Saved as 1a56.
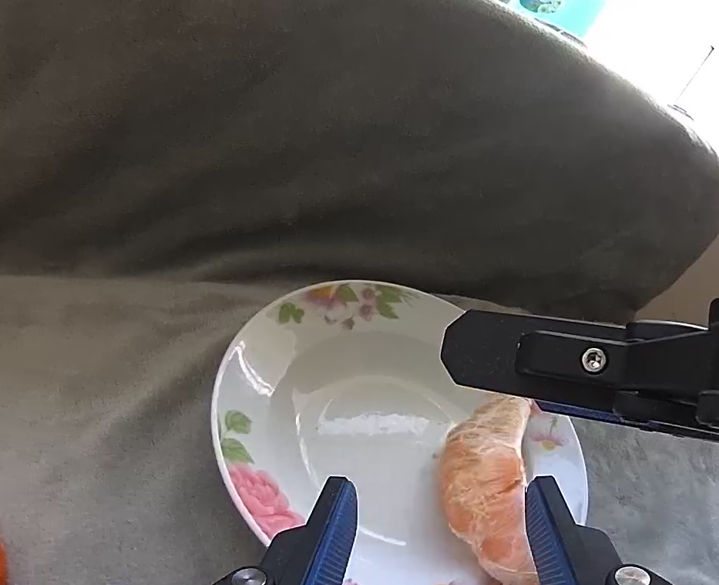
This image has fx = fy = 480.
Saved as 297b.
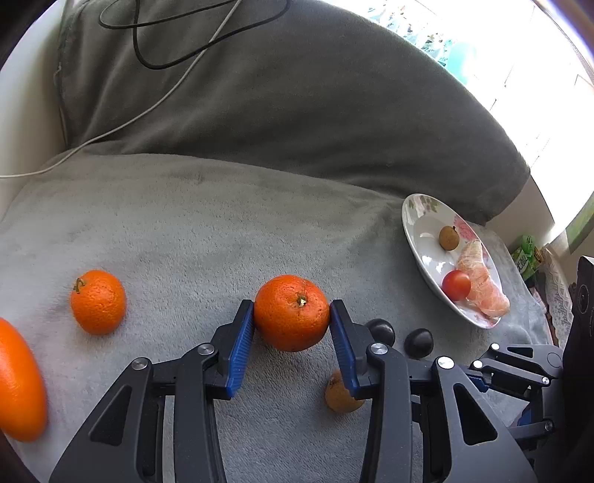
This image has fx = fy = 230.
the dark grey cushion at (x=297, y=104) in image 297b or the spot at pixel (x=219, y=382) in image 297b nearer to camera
The spot at pixel (x=219, y=382) in image 297b
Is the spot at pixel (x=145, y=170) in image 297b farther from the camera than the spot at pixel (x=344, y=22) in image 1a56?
No
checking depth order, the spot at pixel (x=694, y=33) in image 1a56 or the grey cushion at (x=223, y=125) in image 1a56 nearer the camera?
The grey cushion at (x=223, y=125) in image 1a56
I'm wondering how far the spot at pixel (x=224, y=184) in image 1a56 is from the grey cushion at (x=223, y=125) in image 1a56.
3.7 cm
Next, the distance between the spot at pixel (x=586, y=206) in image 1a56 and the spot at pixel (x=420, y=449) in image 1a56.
22.1 cm
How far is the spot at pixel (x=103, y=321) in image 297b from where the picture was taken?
8.2 cm
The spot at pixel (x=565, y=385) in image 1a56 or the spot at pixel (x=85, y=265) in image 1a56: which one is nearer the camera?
The spot at pixel (x=565, y=385) in image 1a56
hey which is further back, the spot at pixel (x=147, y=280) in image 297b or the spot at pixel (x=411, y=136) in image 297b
The spot at pixel (x=411, y=136) in image 297b
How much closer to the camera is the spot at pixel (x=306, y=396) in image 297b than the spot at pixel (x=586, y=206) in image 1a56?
21.0 cm
